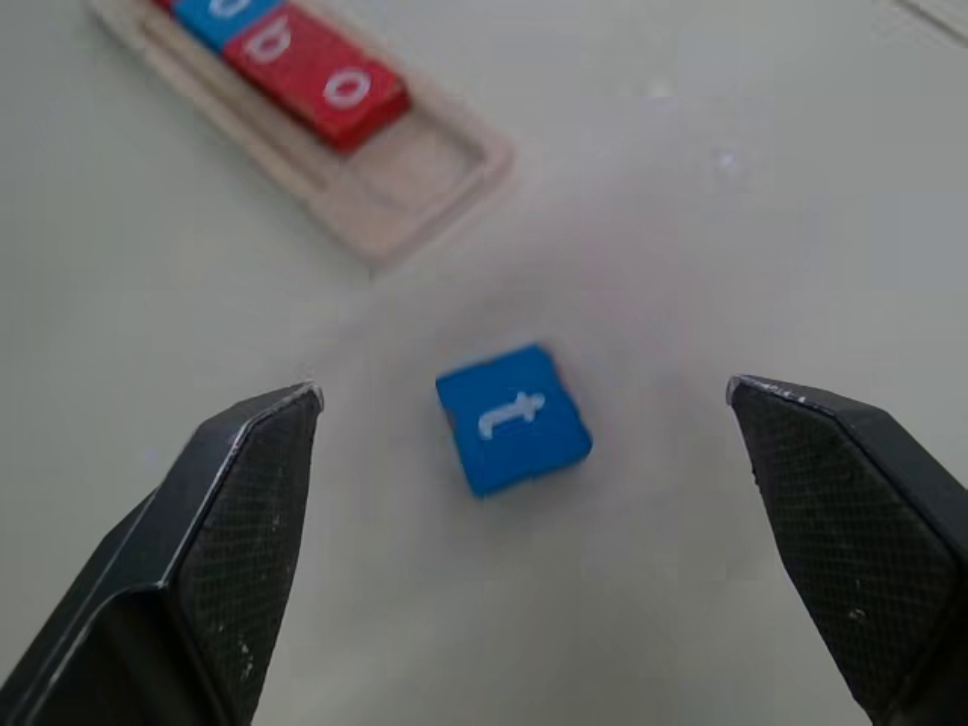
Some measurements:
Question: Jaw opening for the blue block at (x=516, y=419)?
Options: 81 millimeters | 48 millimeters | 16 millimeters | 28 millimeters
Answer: 28 millimeters

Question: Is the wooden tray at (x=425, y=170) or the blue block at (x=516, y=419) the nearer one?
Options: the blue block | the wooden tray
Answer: the blue block

